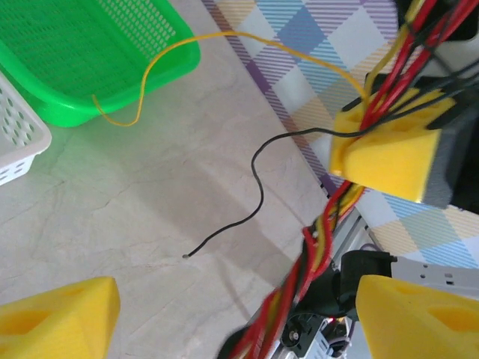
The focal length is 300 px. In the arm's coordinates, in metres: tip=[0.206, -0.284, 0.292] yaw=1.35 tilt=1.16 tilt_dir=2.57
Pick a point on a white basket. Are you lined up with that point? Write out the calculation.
White basket: pixel (25, 136)
Where the gripper would land if lowered vertically: (57, 347)
Gap right in the image ≈ -0.091 m
Gap up in the image ≈ 0.173 m
Image right, in the arm's axes = (cos(yaw), sin(yaw)) = (cos(1.35), sin(1.35)) = (0.219, 0.976)
Image up, in the arm's axes = (-sin(yaw), cos(yaw)) = (-0.976, 0.219)
Move = gap right · image right + gap up · image up = -0.091 · (0.219, 0.976) + 0.173 · (-0.976, 0.219) = (-0.189, -0.051) m
New position = tip + move = (0.206, -0.284) + (-0.189, -0.051) = (0.017, -0.335) m
Length of the move = √((-0.189)² + (-0.051)²) = 0.196 m
Lined up (within 0.02 m)? 0.196 ≥ 0.02, so no
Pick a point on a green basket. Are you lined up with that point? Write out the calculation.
Green basket: pixel (69, 51)
Where the gripper would land if lowered vertically: (57, 347)
Gap right in the image ≈ -0.095 m, ignoring height (the point only appears right of the landing spot because of the viewpoint)
Gap up in the image ≈ 0.355 m
Image right, in the arm's axes = (cos(yaw), sin(yaw)) = (cos(1.35), sin(1.35)) = (0.219, 0.976)
Image up, in the arm's axes = (-sin(yaw), cos(yaw)) = (-0.976, 0.219)
Move = gap right · image right + gap up · image up = -0.095 · (0.219, 0.976) + 0.355 · (-0.976, 0.219) = (-0.367, -0.015) m
New position = tip + move = (0.206, -0.284) + (-0.367, -0.015) = (-0.161, -0.299) m
Length of the move = √((-0.367)² + (-0.015)²) = 0.367 m
Lined up (within 0.02 m)? 0.367 ≥ 0.02, so no
